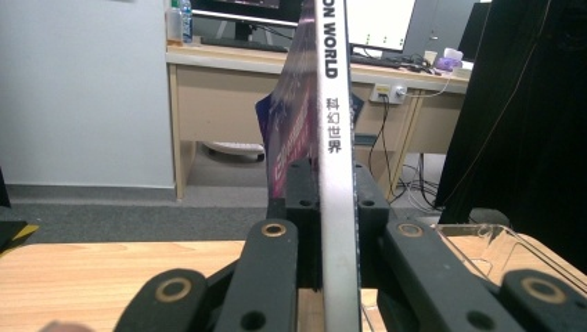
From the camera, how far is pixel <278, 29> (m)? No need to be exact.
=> Approximately 1.7 m
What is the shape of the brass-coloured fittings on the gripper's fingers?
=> The brass-coloured fittings are round.
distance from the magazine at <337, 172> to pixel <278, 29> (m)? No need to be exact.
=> Approximately 1.8 m
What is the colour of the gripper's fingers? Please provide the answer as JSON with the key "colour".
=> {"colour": "black"}
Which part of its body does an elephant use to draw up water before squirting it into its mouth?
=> An elephant uses its trunk to draw up water.
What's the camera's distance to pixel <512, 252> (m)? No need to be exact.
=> Approximately 0.3 m
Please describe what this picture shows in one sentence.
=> A gripper holds a thin publication upright with its spine facing the camera, above a wooden surface in an office with a desk in the background.
